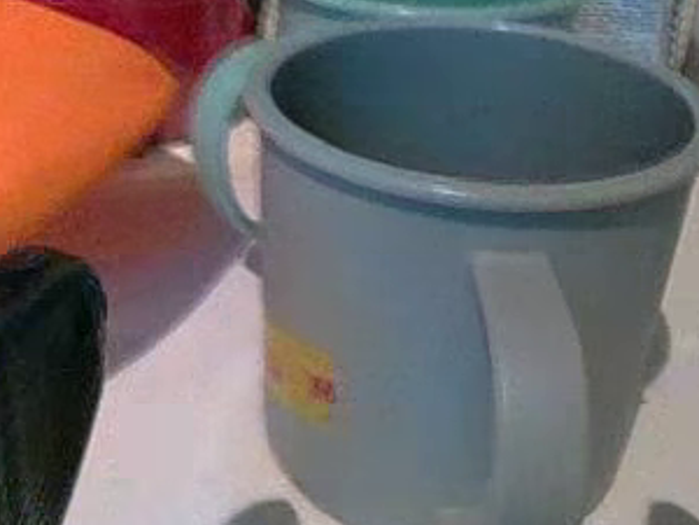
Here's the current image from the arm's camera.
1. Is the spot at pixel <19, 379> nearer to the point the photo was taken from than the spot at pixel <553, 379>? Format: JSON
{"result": true}
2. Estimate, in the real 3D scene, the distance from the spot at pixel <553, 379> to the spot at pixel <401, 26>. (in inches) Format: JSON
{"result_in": 3.7}
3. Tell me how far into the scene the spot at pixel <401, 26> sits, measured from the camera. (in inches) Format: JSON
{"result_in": 7.7}
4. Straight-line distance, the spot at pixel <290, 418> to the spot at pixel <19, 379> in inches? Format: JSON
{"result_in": 4.1}
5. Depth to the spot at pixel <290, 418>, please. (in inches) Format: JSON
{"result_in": 6.9}
